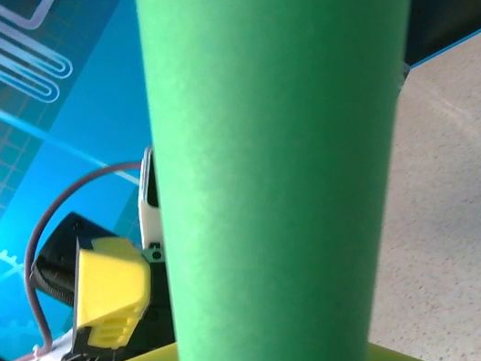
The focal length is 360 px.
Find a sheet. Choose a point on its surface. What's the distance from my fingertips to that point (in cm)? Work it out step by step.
Where the fingertips would meet: pixel (270, 341), depth ≈ 9.3 cm
Sheet: pixel (273, 188), depth ≈ 4.1 cm
Ahead = object depth - fingertip depth = 4.1 - 9.3 = -5.2 cm
Right of the fingertips ≈ 0.0 cm
Down from the fingertips ≈ -3.7 cm
Total distance = √(ahead² + right² + down²) = √((-5.2)² + 0.0² + (-3.7)²) = 6.4 cm
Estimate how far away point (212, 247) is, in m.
0.044
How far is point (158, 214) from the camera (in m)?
0.248
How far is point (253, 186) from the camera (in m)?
0.041
